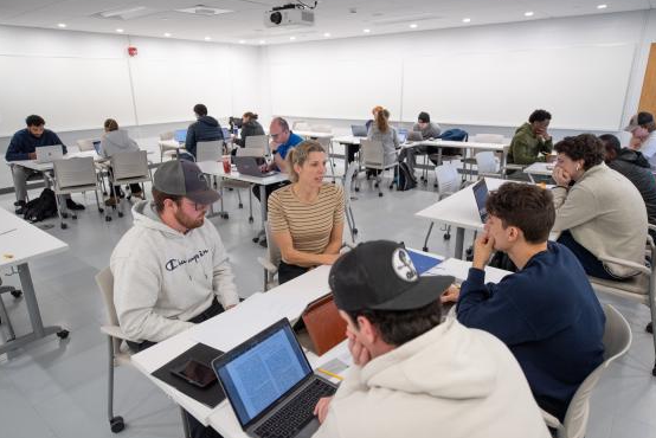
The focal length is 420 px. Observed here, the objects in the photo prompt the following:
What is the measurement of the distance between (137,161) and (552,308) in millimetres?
5707

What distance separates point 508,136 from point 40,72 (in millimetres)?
9397

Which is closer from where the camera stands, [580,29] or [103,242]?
[103,242]

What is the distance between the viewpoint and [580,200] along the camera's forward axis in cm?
262

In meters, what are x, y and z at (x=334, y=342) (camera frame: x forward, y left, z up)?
(1.56, -0.02, -0.46)

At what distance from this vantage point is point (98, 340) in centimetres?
296

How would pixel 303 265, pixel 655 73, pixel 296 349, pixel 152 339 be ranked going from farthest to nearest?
1. pixel 655 73
2. pixel 303 265
3. pixel 152 339
4. pixel 296 349

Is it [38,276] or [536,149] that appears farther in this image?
[536,149]

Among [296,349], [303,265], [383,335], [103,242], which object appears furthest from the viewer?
[103,242]

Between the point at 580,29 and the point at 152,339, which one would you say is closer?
the point at 152,339

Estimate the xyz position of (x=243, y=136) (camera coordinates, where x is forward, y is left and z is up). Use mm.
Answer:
(6939, 1419, 1376)

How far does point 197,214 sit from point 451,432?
150cm

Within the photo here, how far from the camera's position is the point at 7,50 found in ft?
23.8

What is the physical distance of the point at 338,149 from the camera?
11.3 metres

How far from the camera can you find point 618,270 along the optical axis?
8.51ft

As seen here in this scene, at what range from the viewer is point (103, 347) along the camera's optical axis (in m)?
2.88

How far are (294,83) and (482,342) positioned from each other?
11.8m

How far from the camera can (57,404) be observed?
2.36 meters

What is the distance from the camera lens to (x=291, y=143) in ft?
16.4

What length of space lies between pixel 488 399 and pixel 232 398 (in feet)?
2.30

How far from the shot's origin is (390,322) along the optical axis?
886 millimetres

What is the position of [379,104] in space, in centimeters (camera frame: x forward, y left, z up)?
(1039, -127, 284)

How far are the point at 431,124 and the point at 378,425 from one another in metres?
7.90
